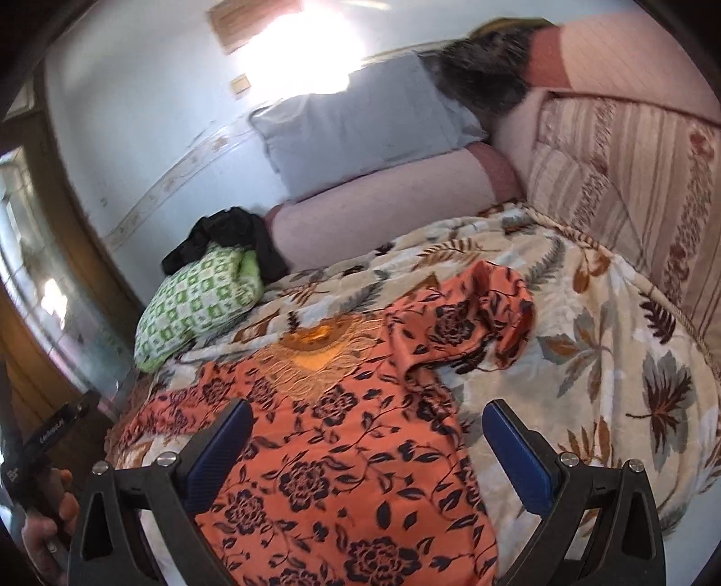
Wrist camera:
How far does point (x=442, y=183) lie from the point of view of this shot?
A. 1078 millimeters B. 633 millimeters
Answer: B
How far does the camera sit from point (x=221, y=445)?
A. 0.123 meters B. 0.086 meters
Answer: B
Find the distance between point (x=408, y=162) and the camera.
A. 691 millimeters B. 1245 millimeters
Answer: A
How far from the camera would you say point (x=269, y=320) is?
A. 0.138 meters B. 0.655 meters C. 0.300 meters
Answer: B
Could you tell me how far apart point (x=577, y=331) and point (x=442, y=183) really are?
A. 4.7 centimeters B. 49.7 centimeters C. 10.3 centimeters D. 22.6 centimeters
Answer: B
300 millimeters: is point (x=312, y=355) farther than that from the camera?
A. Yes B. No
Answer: A
